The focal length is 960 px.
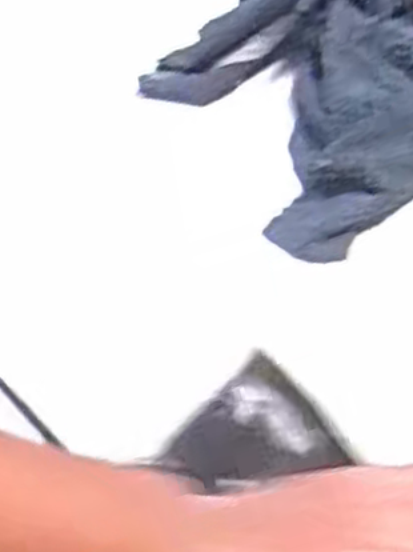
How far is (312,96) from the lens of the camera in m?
0.57

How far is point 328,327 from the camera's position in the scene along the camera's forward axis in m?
1.06

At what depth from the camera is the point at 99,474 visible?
0.37 m

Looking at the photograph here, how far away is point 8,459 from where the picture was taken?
1.172ft

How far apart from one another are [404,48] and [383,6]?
0.03 meters

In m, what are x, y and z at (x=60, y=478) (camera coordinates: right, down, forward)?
(-0.057, 0.078, 0.363)

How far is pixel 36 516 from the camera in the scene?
1.153 ft

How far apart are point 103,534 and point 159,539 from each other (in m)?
0.02

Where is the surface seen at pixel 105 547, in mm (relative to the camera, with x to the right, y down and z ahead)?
(-39, 104, 358)

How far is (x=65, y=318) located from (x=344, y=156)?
0.59m

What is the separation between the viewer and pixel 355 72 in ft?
1.84

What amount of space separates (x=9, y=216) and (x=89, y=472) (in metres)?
0.68

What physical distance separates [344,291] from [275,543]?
69.9cm

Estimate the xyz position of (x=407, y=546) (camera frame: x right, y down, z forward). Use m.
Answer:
(0.073, 0.098, 0.344)

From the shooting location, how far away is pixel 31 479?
0.36 metres

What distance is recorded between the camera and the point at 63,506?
35.8cm

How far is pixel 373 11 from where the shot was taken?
571 mm
